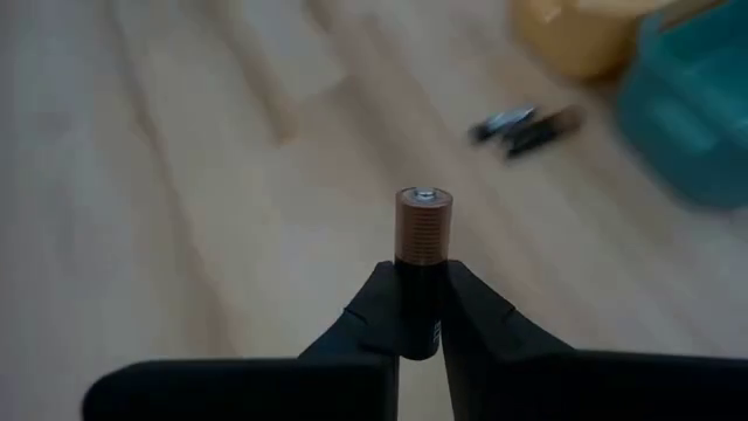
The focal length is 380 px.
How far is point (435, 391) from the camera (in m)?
0.177
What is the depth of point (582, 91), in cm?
23.6
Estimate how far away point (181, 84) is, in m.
0.274
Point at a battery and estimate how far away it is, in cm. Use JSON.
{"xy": [422, 239], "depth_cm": 9.2}
